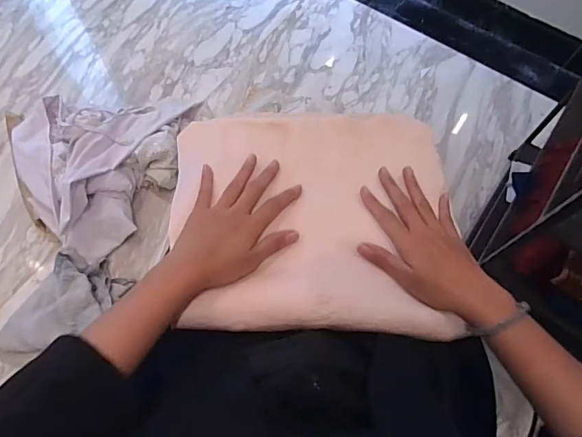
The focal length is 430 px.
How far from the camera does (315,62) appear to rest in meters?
1.358

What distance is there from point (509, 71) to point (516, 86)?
116 millimetres

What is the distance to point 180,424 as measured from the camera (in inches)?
12.53

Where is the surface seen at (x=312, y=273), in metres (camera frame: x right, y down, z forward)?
(0.023, 0.059, 0.460)

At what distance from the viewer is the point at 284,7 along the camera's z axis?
1.444 meters

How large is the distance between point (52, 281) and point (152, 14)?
89.6 centimetres

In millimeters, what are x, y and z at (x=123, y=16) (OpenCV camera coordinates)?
(-537, -651, 1407)

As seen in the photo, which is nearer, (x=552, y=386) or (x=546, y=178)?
(x=552, y=386)

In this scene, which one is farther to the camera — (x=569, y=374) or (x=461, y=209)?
(x=461, y=209)

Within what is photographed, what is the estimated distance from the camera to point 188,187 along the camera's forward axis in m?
0.516

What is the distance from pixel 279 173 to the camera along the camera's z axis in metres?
0.535

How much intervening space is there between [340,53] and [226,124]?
0.945m

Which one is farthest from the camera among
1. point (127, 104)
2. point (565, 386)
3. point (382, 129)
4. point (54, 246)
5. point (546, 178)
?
point (127, 104)

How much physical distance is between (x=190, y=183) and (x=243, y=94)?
865 mm

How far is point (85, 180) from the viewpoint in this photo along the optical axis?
3.554 ft

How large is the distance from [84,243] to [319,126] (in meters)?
0.783

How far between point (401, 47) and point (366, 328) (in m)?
1.194

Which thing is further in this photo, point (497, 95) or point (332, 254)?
point (497, 95)

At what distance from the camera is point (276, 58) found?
53.70 inches

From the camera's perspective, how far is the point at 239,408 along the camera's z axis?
330mm

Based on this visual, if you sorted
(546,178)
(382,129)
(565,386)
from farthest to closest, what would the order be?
(546,178) → (382,129) → (565,386)

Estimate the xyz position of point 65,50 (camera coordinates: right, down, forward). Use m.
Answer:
(-0.695, -0.518, 1.353)

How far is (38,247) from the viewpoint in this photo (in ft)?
3.712
